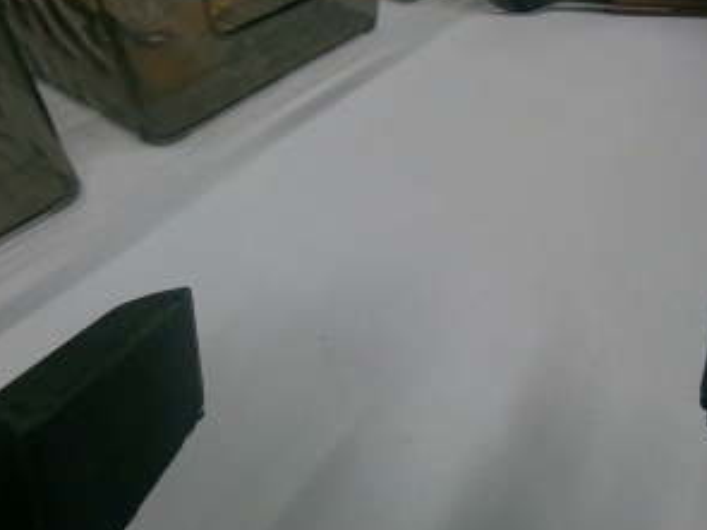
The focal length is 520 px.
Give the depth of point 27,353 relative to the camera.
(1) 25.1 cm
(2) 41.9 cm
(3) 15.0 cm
(3) 15.0 cm
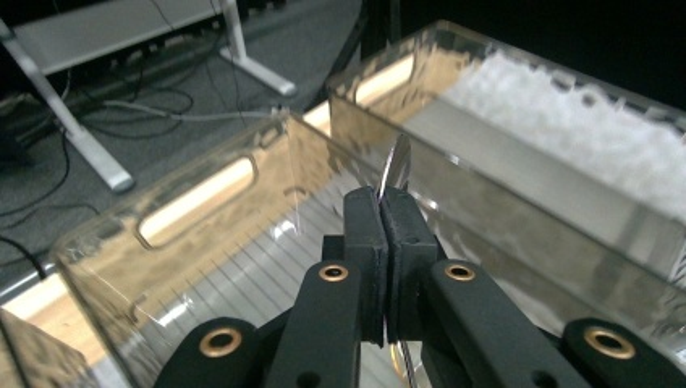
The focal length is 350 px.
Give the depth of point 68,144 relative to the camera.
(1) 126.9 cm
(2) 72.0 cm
(1) 126.9 cm
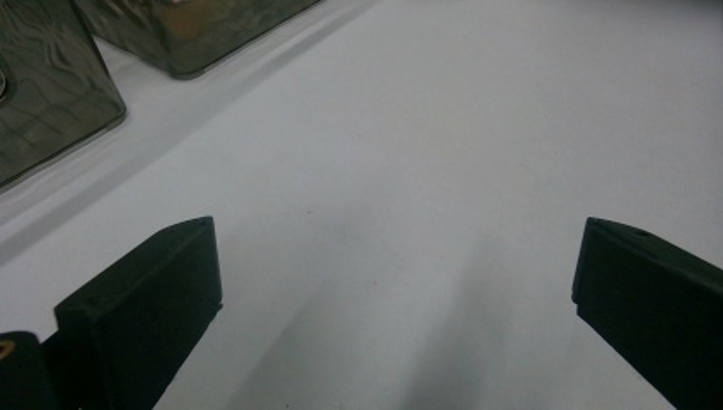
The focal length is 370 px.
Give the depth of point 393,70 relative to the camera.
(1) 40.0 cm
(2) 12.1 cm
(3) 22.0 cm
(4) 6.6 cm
(3) 22.0 cm
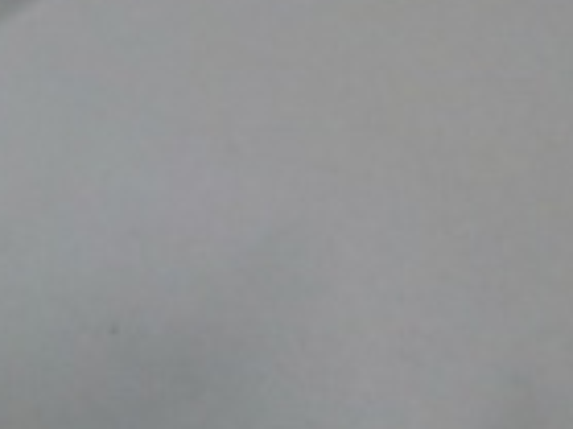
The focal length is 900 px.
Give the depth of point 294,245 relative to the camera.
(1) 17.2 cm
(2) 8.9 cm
(1) 17.2 cm
